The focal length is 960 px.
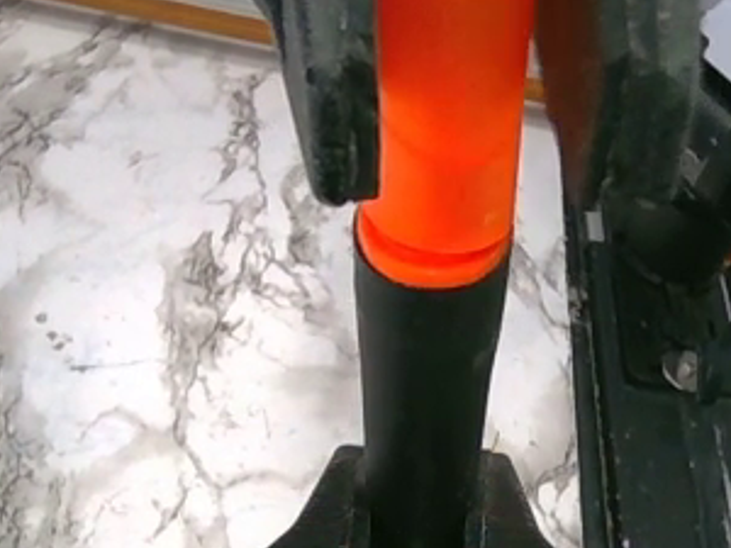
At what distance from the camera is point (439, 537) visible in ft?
0.343

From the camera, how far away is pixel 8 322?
480 mm

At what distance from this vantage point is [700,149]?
1.565 ft

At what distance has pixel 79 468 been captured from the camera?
0.434m

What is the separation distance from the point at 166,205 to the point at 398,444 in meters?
0.458

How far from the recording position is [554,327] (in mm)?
536

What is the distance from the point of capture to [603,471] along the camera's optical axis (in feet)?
1.568

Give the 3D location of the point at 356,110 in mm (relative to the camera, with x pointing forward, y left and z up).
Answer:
(70, 0, 12)

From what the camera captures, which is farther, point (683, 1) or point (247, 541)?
point (247, 541)

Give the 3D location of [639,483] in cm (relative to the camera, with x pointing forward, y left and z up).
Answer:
(47.2, -14.1, -10.7)

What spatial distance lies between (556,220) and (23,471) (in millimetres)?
340

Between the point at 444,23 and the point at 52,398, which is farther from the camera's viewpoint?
the point at 52,398

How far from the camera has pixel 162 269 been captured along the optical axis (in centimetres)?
51.8

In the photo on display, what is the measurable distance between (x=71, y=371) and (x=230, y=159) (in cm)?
17.2

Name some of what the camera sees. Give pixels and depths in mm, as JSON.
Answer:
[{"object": "bright orange cap", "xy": [449, 59], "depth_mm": 82}, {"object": "black marker", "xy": [417, 466], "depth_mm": 110}]

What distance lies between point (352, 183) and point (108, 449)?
15.56 inches

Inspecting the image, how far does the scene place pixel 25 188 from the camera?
54.0 centimetres
